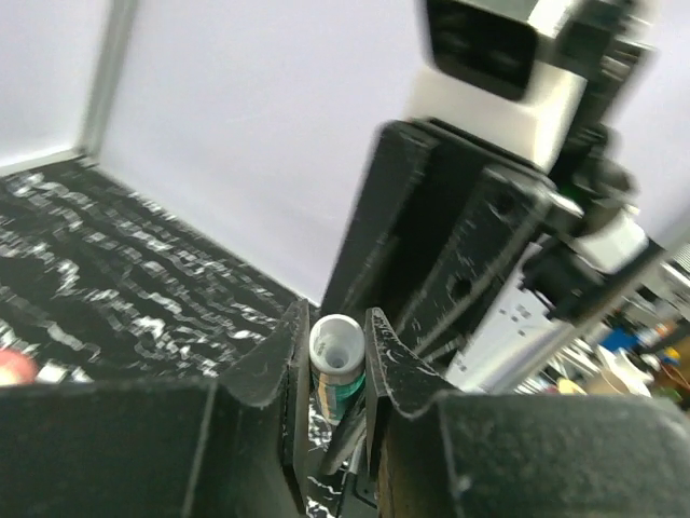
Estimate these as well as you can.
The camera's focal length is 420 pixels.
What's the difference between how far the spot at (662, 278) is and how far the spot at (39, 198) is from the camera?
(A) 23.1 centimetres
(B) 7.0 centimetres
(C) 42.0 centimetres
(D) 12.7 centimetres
(A)

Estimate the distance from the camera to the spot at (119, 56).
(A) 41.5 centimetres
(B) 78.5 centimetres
(B)

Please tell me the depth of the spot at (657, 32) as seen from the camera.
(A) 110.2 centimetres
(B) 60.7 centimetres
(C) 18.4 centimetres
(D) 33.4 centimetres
(B)

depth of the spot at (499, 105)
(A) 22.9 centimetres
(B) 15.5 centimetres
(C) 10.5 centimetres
(B)

